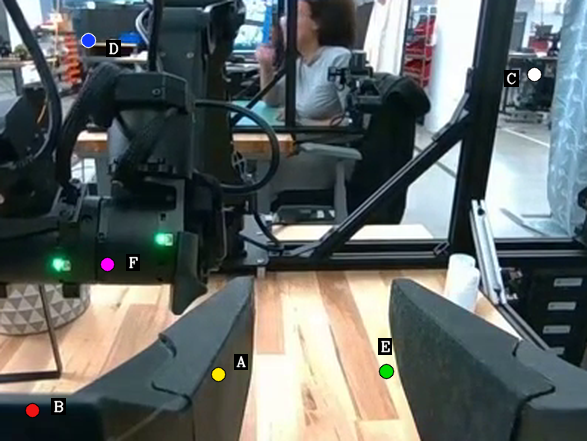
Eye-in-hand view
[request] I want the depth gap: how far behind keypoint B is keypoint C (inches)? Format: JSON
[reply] {"answer_in": 194.9}
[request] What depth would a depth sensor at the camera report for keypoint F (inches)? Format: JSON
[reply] {"answer_in": 10.8}
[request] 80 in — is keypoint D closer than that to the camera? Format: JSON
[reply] {"answer": false}
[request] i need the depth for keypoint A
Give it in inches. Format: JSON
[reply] {"answer_in": 2.7}
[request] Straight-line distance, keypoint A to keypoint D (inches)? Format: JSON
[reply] {"answer_in": 219.2}
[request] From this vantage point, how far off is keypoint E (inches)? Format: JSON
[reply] {"answer_in": 20.5}
